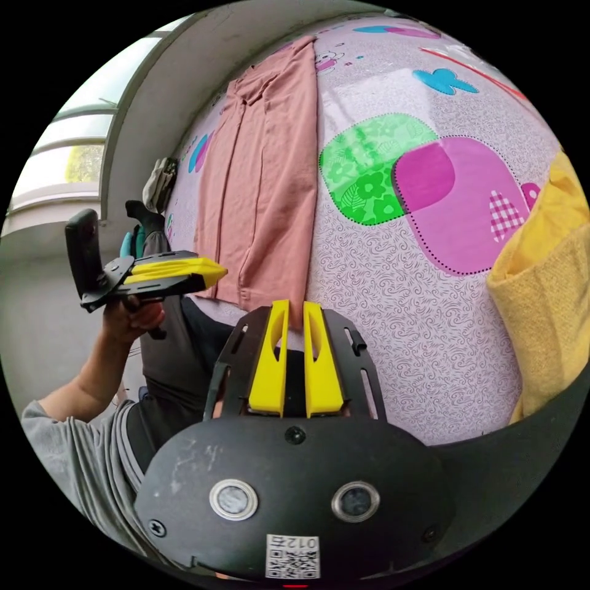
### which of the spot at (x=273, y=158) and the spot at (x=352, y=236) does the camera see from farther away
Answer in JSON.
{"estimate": "spot at (x=273, y=158)"}

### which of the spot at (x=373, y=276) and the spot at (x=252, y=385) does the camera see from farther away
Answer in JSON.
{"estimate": "spot at (x=373, y=276)"}

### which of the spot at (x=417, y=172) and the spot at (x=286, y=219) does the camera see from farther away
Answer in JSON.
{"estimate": "spot at (x=286, y=219)"}

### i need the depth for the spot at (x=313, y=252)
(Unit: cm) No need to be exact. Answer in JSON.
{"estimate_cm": 19}

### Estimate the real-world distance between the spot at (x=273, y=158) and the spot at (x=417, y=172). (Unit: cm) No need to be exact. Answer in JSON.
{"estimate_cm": 20}

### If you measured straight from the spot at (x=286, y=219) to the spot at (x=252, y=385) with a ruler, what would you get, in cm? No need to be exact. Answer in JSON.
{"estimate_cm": 20}

